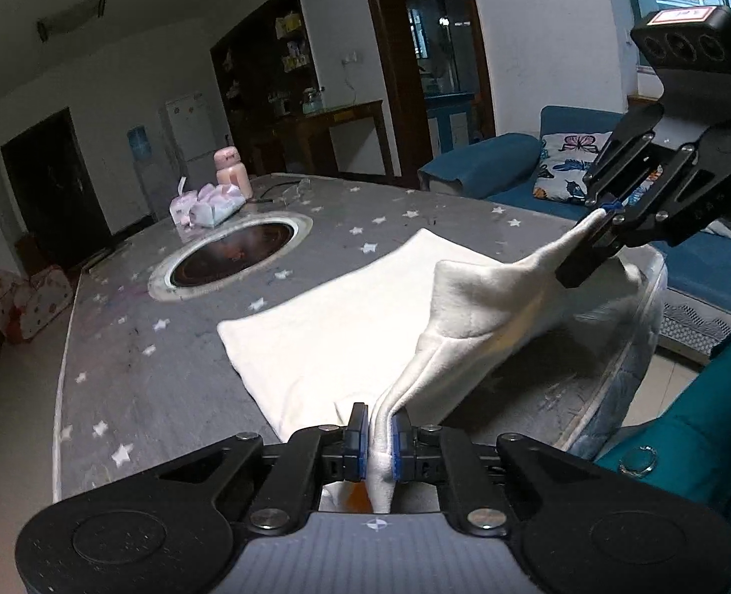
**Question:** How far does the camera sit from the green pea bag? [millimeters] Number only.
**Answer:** Not in frame

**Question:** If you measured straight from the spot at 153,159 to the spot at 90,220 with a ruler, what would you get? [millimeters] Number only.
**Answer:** 1091

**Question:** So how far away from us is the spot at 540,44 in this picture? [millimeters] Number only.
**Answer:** 1412

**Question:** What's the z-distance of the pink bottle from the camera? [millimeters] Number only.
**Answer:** 828

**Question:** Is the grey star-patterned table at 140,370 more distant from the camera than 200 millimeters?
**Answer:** Yes

